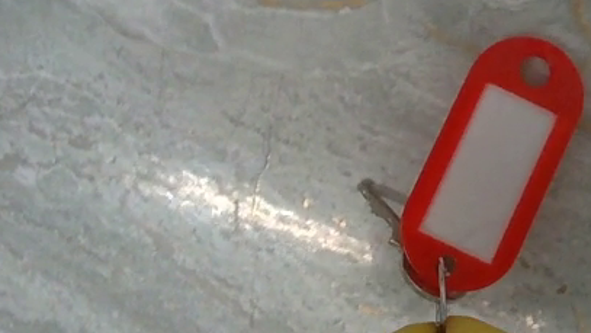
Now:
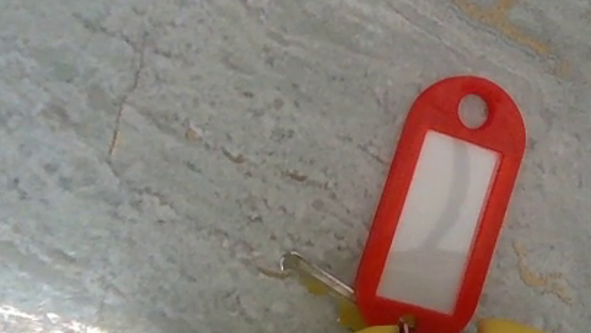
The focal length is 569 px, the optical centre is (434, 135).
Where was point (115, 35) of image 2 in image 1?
[250, 127]
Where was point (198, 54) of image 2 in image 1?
[309, 142]
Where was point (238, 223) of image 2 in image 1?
[342, 271]
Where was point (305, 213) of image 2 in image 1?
[391, 266]
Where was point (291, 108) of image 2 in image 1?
[380, 185]
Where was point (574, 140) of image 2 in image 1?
out of view
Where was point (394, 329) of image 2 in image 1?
on the gripper
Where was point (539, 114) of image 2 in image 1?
out of view
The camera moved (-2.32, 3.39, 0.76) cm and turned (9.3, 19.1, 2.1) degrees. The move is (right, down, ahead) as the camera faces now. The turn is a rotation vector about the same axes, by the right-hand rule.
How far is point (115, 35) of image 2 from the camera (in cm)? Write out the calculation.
In image 1: (250, 127)
Lens distortion: small
With the camera's turn undone = (250, 127) rotated by (-9.3, -19.1, -2.1) degrees = (2, 241)
Shift in y = 241 - 35 = 206 px
Pixels from centre = 241 - 135 = 106 px
Depth = (focal length × move down - pixels from centre × move ahead) / shift = (569 × 3.39 - 106 × 0.76) / 206 = (1928.91 - 80.56) / 206 = 1848.35 / 206 = 9.0 cm
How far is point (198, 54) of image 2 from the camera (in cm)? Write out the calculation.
In image 1: (309, 142)
Lens distortion: small
With the camera's turn undone = (309, 142) rotated by (-9.3, -19.1, -2.1) degrees = (83, 254)
Shift in y = 254 - 54 = 200 px
Pixels from centre = 254 - 135 = 119 px
Depth = (focal length × move down - pixels from centre × move ahead) / shift = (569 × 3.39 - 119 × 0.76) / 200 = (1928.91 - 90.44) / 200 = 1838.47 / 200 = 9.2 cm
